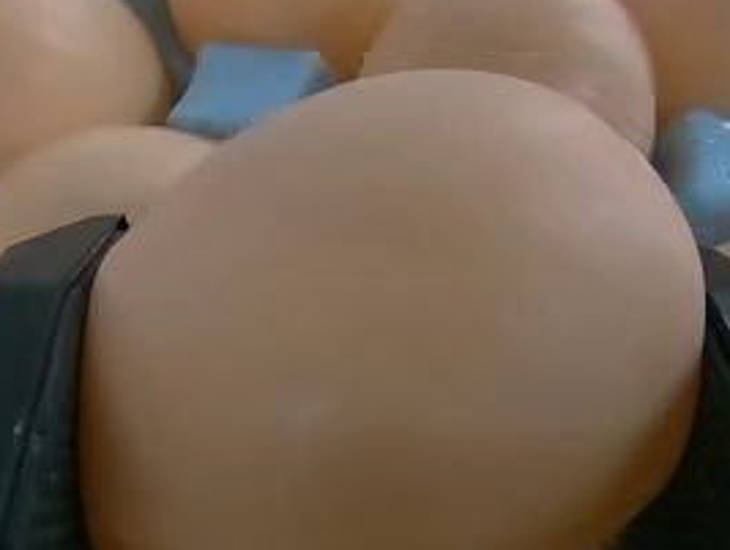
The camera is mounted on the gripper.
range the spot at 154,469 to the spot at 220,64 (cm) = 8
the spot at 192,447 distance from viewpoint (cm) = 7
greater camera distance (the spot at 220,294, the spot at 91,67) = spot at 91,67
